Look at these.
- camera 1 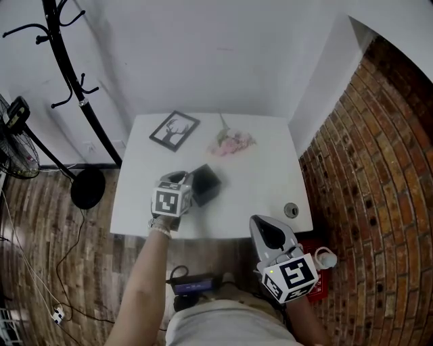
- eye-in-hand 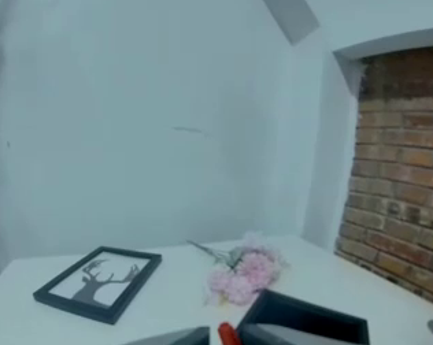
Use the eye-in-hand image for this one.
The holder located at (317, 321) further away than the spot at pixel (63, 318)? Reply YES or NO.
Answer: NO
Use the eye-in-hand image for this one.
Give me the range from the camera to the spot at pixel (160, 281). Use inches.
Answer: approx. 12.9 inches
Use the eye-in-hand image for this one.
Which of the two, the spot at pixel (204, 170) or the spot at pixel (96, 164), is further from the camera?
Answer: the spot at pixel (204, 170)
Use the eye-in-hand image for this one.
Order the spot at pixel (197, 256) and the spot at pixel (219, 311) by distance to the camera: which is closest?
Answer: the spot at pixel (219, 311)
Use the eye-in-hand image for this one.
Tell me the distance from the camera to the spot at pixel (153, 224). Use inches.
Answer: approx. 21.9 inches
